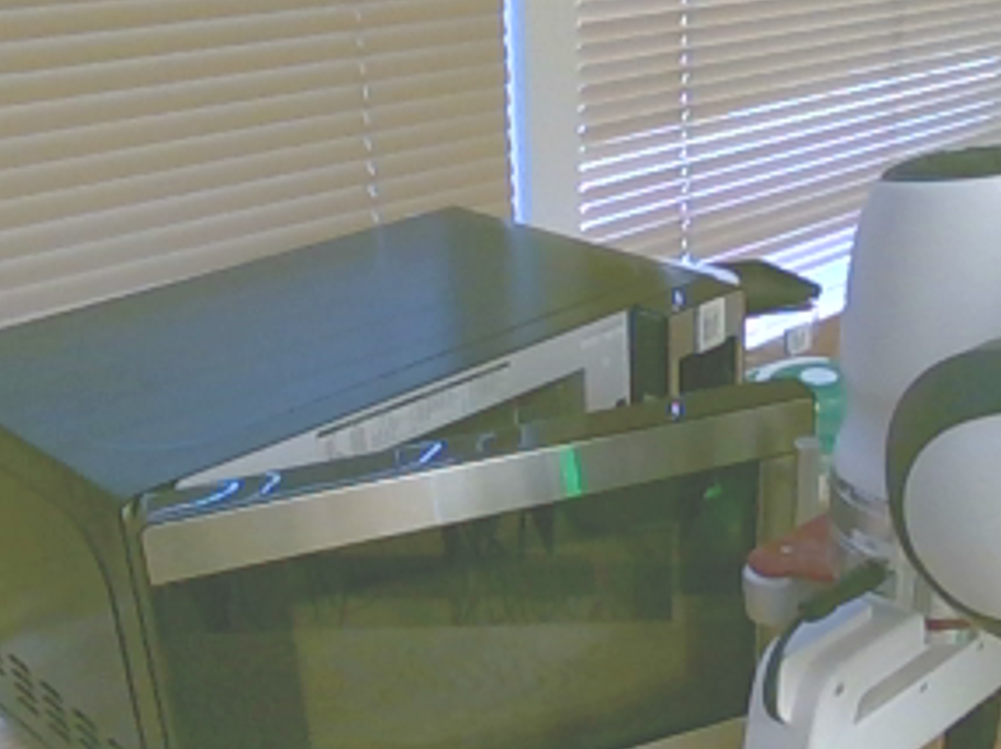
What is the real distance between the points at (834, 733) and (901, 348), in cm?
15.0
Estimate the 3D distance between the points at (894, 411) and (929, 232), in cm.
7.0
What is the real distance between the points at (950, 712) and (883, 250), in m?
0.213
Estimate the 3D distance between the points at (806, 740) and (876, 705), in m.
0.043
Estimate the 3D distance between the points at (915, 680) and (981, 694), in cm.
6.1
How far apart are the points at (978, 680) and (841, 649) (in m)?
0.111
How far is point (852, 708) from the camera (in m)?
0.546
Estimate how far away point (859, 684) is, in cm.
54.4
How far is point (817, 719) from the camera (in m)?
0.532
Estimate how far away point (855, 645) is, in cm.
54.0
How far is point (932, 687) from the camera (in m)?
0.590
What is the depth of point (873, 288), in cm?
52.5
